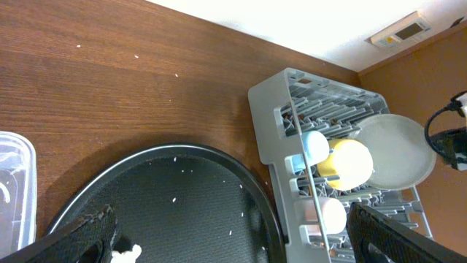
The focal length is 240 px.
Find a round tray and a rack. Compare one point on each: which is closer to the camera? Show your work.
Round tray: pixel (187, 198), depth ≈ 36.1 cm
Rack: pixel (302, 102), depth ≈ 54.1 cm
Depths: 36.1 < 54.1
Closer to the camera: round tray
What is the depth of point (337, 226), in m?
0.397
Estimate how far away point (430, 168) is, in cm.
51.7
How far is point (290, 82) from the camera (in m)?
0.502
